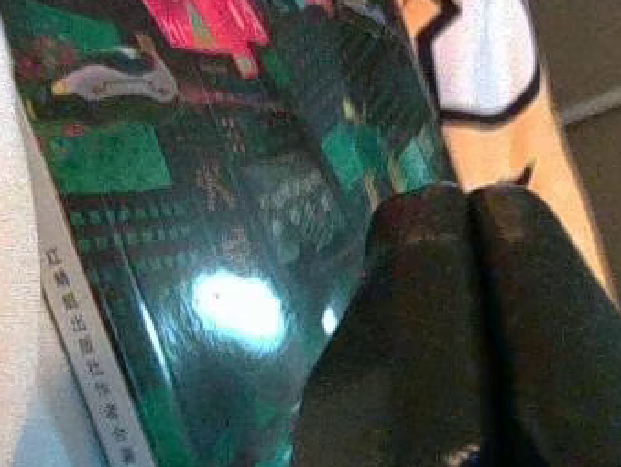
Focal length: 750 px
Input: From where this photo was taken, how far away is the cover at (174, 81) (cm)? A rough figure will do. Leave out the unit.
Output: 14
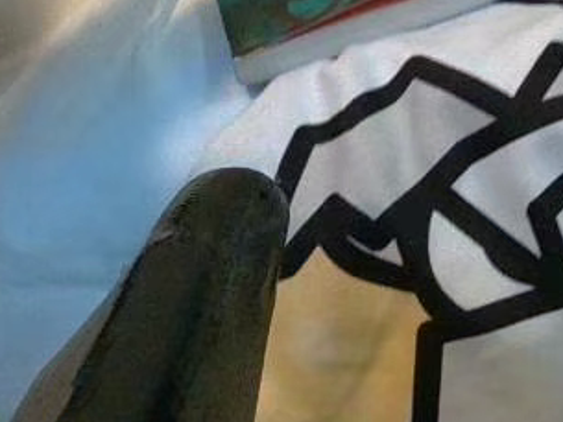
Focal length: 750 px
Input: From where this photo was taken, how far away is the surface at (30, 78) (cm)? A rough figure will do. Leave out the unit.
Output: 22
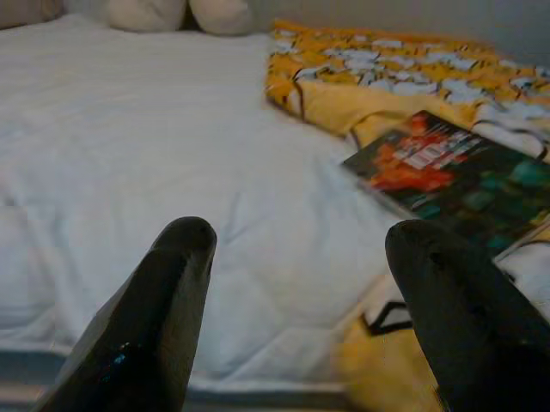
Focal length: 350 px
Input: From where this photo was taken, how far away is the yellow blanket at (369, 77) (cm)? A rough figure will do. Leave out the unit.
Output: 75
